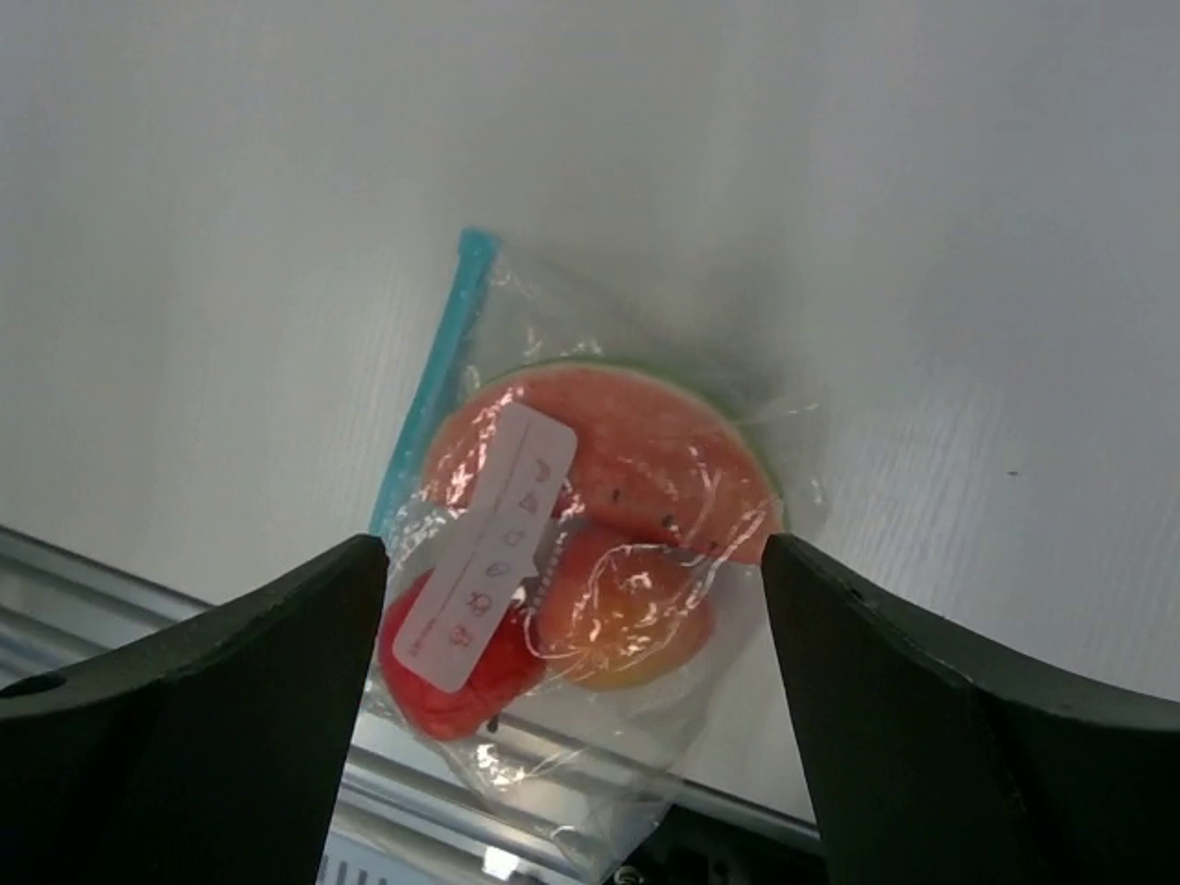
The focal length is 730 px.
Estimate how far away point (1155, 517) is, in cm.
26.7
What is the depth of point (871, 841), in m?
0.095
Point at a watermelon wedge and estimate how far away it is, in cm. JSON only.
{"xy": [666, 471], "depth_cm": 25.9}
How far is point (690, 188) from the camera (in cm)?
29.3
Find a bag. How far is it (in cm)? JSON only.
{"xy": [579, 506], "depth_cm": 26.7}
